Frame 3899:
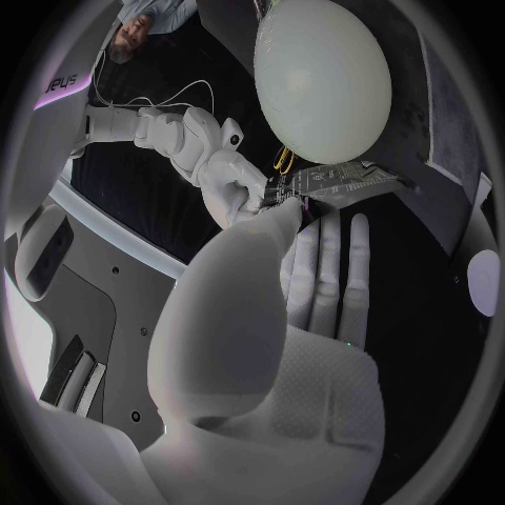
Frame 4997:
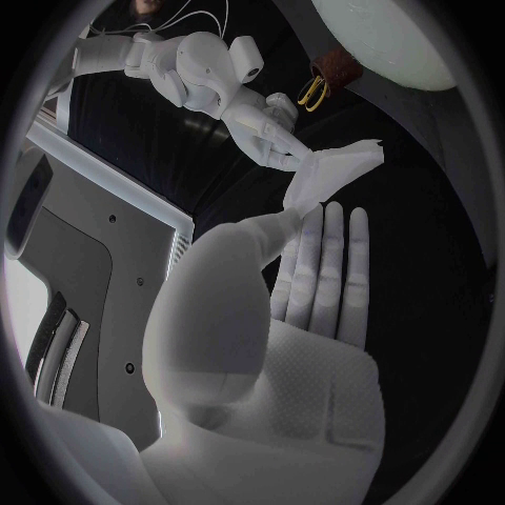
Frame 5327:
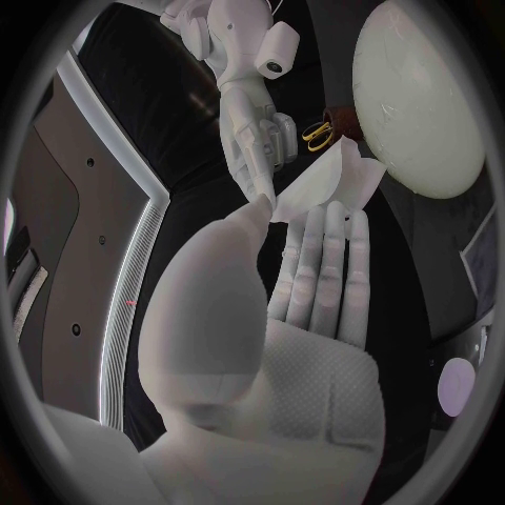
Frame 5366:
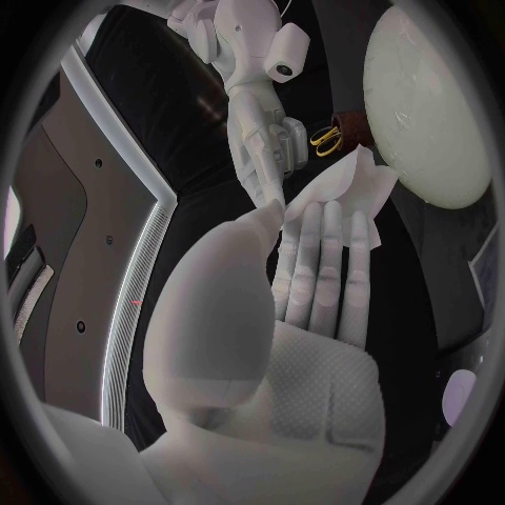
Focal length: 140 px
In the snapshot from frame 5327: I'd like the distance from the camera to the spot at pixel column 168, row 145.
0.96 m

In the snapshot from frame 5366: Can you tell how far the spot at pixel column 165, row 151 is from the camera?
1.04 m

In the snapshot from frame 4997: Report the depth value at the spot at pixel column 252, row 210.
0.78 m

